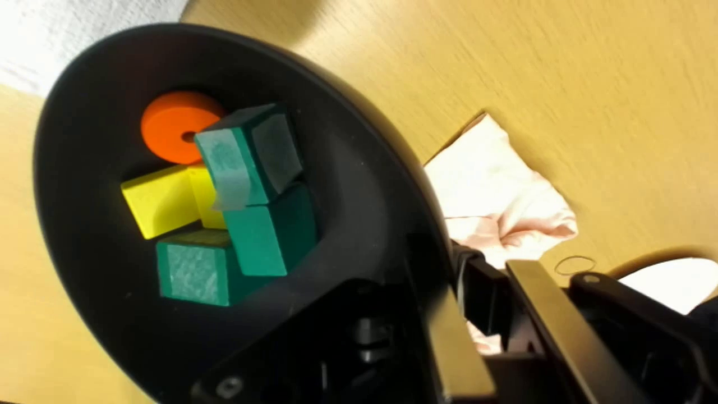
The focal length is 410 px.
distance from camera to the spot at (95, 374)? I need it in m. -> 0.579 m
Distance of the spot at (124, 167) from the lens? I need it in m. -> 0.171 m
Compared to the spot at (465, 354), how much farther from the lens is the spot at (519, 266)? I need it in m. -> 0.040 m
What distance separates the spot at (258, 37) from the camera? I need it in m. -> 0.301 m
